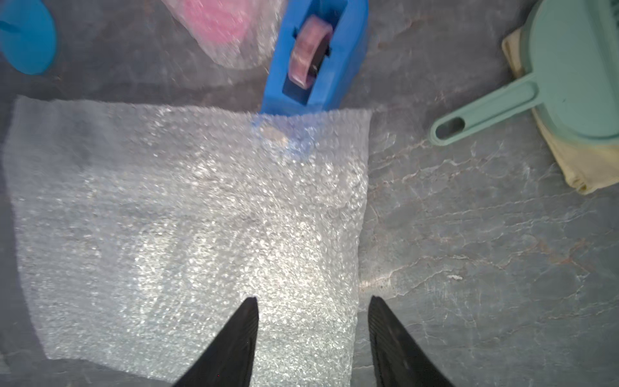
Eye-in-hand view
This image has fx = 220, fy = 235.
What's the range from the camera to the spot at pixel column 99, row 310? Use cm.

Around 27 cm.

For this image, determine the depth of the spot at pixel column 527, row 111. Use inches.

Around 7 in.

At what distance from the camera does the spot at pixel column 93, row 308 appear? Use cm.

Around 27 cm.

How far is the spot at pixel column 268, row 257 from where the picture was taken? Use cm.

Around 23 cm.

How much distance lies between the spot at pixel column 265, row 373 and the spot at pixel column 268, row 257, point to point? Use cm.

Around 13 cm.

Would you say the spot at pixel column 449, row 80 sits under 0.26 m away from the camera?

Yes.

